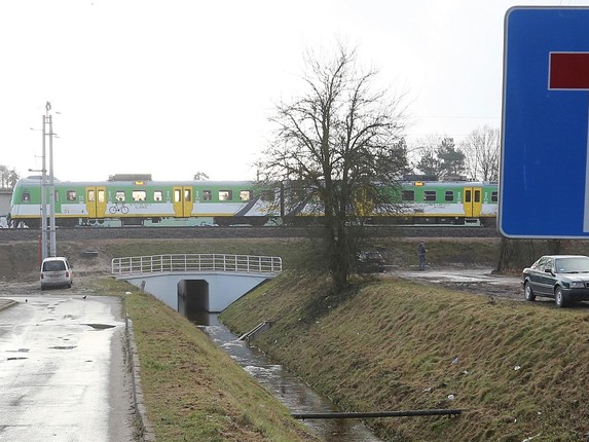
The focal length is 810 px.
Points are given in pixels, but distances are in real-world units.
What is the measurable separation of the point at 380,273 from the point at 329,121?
7833 mm

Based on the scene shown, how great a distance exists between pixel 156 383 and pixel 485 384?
837 cm

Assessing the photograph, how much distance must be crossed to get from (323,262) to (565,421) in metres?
21.6

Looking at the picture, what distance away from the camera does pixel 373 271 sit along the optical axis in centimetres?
3719

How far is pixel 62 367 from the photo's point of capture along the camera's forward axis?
683 inches

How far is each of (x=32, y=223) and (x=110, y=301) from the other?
2985 centimetres

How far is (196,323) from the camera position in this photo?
52478 millimetres

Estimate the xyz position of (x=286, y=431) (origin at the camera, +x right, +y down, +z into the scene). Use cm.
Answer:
(-15, 380, 1456)

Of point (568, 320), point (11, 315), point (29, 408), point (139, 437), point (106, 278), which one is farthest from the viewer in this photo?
point (106, 278)

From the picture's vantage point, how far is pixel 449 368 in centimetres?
2204

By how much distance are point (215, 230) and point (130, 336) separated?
3857 centimetres

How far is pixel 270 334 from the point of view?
3789 cm

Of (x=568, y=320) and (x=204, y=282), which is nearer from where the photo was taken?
(x=568, y=320)

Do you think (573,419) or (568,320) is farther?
(568,320)

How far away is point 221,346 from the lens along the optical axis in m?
36.7

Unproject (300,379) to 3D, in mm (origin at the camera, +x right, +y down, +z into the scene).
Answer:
(204, 5630, 28663)

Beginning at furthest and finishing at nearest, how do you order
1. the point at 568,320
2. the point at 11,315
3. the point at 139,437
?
the point at 11,315 > the point at 568,320 > the point at 139,437

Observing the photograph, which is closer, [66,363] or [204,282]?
[66,363]

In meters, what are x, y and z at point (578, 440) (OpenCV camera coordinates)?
(4.95, 3.86, 14.59)

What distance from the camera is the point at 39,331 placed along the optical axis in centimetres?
2482

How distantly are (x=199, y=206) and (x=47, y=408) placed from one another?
163ft

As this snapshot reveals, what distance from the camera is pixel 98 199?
61858 mm

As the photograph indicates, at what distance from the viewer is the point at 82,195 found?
61763 mm
